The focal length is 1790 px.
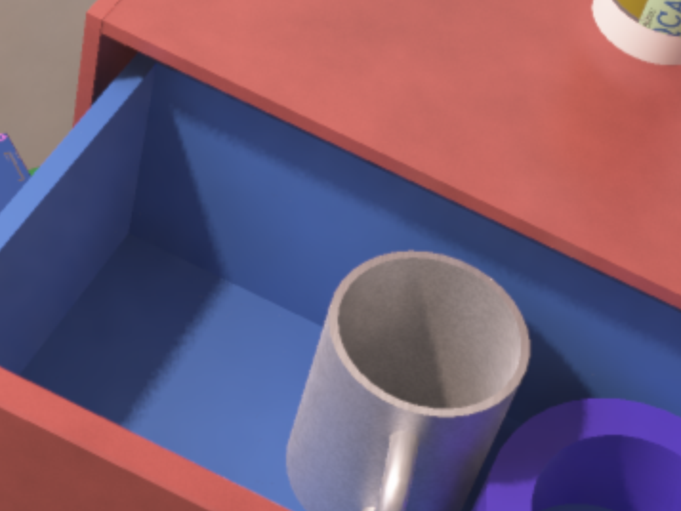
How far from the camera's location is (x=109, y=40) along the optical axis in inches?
25.05

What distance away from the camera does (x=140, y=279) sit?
71.3 cm

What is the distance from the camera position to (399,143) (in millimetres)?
609

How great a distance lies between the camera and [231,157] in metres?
0.671

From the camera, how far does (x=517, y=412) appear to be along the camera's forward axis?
700 mm

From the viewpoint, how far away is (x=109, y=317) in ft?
2.293

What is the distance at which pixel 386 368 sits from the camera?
26.95 inches
